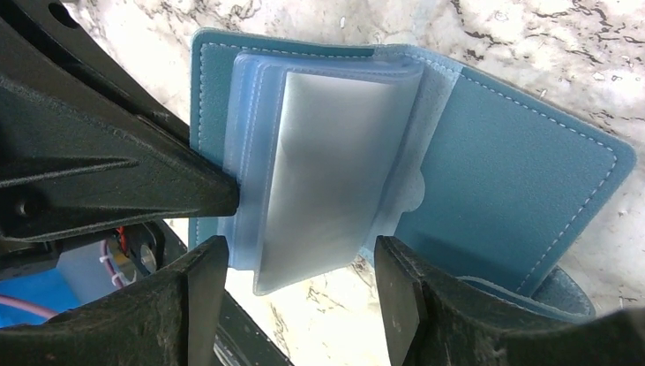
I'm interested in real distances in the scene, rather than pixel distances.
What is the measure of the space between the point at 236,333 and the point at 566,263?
256 millimetres

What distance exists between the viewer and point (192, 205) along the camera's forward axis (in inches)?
5.27

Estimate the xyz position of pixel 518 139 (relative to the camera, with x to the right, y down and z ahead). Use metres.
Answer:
(0.065, -0.014, 0.127)

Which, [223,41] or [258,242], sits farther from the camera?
[258,242]

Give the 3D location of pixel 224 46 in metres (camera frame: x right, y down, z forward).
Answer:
(-0.028, -0.039, 0.111)

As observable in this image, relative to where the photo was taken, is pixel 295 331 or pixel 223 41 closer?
pixel 223 41

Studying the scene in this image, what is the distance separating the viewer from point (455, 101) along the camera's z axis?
13.8cm

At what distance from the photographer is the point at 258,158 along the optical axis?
12.9 centimetres

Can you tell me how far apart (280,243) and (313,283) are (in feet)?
0.297

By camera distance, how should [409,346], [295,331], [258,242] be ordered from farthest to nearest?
[295,331] > [258,242] > [409,346]

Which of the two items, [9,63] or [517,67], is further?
[517,67]

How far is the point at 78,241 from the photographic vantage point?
1.246 ft

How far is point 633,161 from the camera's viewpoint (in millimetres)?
113

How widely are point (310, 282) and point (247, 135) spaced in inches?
5.29

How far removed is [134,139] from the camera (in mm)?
118

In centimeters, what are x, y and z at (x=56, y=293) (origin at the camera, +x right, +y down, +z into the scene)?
(-45.1, 18.6, 63.1)

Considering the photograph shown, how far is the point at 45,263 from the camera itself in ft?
1.152

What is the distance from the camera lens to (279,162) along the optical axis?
12.9cm

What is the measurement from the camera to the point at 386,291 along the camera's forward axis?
0.129 metres

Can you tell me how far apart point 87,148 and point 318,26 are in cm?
11.7

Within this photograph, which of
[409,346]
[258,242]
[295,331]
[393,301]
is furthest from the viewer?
[295,331]

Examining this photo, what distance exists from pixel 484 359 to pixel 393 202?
114 mm
